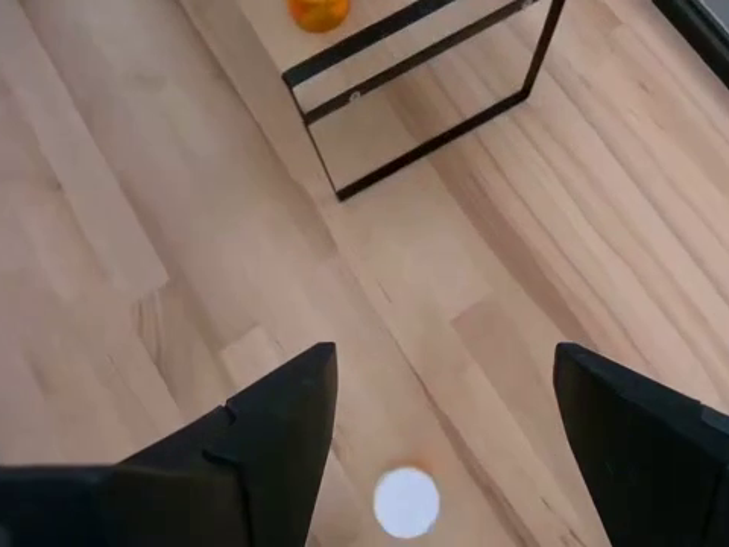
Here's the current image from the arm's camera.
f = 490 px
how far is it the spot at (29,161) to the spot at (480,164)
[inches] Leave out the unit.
16.6
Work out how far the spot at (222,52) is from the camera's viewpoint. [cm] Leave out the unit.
49.3
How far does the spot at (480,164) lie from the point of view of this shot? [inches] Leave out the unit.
17.5
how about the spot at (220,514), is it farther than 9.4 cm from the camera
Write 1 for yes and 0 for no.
0
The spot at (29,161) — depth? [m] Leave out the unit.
0.489
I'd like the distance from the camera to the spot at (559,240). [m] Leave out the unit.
0.422
